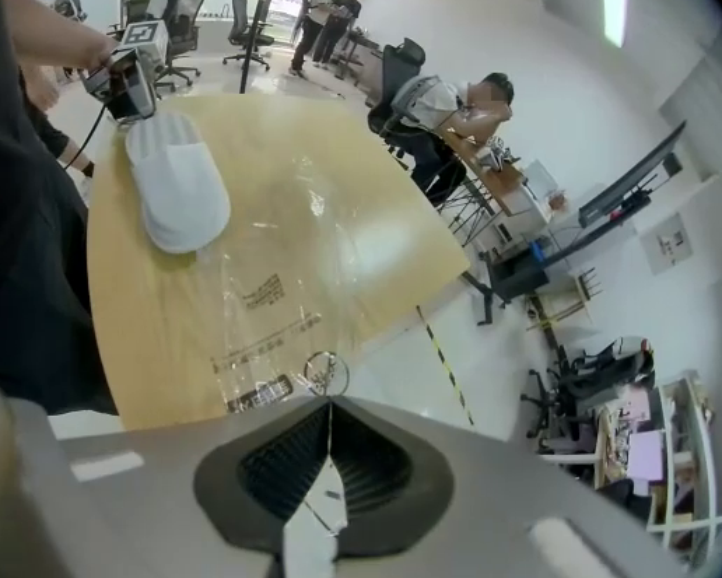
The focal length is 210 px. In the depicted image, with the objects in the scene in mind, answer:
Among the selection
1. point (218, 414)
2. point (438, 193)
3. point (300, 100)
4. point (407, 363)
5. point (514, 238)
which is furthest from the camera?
point (514, 238)

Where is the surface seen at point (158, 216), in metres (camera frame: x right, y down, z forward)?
(-0.216, -0.082, 0.162)

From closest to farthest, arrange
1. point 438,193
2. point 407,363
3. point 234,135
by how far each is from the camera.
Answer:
point 234,135, point 407,363, point 438,193

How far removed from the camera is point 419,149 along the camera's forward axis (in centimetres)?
127.8

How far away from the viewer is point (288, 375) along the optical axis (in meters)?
0.19

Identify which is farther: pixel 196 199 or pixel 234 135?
pixel 234 135

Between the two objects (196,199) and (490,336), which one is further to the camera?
(490,336)

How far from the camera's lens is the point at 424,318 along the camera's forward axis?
4.559 ft

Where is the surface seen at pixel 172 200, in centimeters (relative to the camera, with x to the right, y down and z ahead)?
(-21.0, -10.3, 17.4)

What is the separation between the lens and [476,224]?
229.8 centimetres

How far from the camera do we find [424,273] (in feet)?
1.18

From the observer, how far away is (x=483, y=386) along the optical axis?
142.3 centimetres

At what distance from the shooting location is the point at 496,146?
929 mm

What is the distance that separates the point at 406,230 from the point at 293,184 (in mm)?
214

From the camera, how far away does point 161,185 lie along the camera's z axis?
6.70 inches

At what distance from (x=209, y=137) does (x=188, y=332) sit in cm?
33.0

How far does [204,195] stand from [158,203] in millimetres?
55

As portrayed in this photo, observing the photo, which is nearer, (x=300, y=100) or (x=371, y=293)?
(x=371, y=293)

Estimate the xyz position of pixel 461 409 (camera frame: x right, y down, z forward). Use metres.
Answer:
(0.682, 0.789, 1.247)

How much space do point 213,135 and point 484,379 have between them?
76.76 inches

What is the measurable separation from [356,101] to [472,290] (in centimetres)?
298.2

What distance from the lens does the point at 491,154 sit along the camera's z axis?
0.95 meters

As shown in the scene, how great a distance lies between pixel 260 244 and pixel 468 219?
258.9 centimetres
